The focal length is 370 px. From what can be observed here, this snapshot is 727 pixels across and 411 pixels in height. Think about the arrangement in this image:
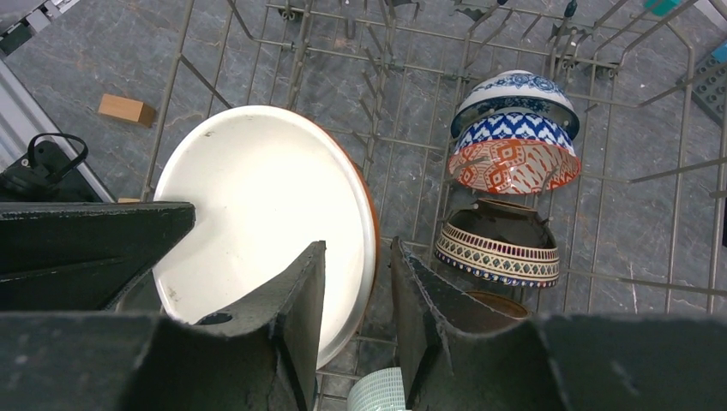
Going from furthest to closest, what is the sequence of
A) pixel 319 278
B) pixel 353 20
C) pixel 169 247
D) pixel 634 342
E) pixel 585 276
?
1. pixel 353 20
2. pixel 585 276
3. pixel 169 247
4. pixel 319 278
5. pixel 634 342

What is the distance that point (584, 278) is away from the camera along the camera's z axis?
1.408ft

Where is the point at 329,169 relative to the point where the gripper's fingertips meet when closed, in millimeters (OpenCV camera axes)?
(-13, -34, 23)

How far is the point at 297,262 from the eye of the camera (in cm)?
11.7

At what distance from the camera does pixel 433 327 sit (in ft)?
0.236

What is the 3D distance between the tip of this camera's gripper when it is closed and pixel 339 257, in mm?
28

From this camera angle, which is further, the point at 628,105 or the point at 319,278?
the point at 628,105

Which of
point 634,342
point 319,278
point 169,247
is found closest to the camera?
point 634,342

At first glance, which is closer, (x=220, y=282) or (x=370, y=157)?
(x=220, y=282)

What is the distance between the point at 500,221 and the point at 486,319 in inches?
10.16

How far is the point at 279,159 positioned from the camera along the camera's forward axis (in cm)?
18.2

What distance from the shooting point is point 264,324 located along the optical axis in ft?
0.218

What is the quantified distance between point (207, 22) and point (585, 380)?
54.6cm

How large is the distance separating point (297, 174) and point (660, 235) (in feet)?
1.512

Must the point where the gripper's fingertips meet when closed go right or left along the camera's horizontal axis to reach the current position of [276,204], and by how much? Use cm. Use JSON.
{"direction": "left", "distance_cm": 4.3}

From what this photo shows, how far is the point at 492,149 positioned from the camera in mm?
399

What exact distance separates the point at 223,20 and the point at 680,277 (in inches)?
25.01

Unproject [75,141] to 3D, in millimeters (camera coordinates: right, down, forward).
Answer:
(-353, -80, 452)

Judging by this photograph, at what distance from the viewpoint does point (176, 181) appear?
17.8 cm

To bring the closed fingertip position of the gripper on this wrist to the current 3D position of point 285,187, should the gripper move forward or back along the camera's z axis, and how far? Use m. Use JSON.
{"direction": "forward", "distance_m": 0.040}

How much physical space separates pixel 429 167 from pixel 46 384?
43.2 cm

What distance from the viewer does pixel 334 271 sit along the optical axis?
0.570 ft

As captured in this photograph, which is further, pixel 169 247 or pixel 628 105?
pixel 628 105

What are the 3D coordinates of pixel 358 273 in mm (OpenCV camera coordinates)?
(-1, 28, 156)

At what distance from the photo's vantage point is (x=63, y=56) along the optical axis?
0.464 m

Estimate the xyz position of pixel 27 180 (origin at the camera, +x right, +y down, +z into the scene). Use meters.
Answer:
(-0.310, -0.025, 0.341)

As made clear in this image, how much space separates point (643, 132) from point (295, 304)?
0.518 meters
